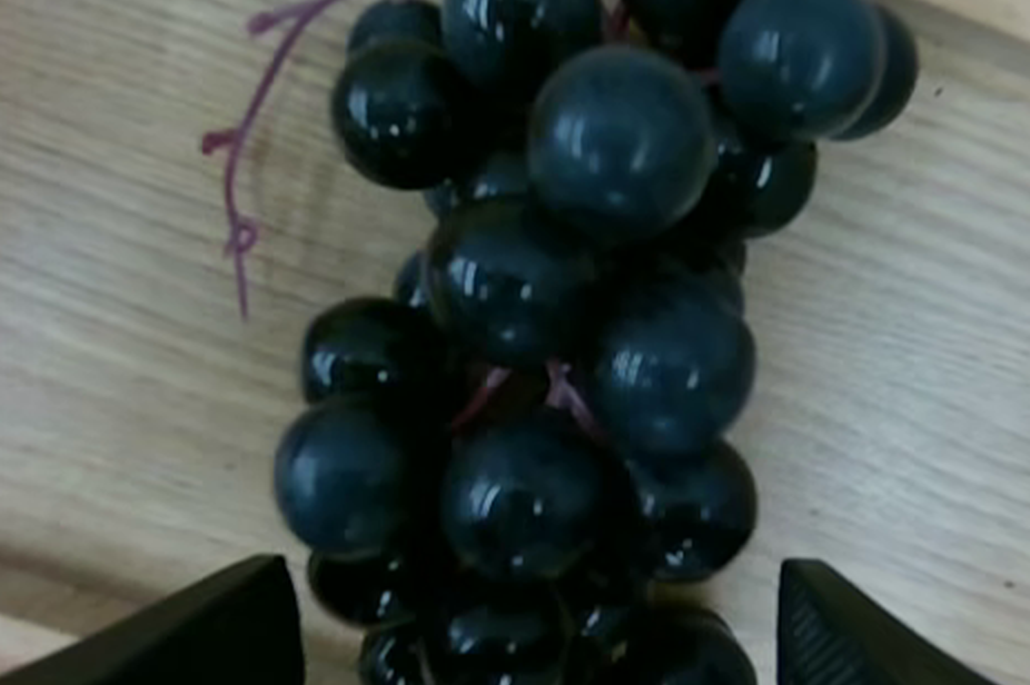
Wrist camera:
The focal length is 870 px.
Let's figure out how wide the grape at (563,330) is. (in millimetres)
It measures about 21 millimetres.
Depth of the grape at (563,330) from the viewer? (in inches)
About 4 inches.
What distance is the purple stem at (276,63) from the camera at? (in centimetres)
It's 14 centimetres away.
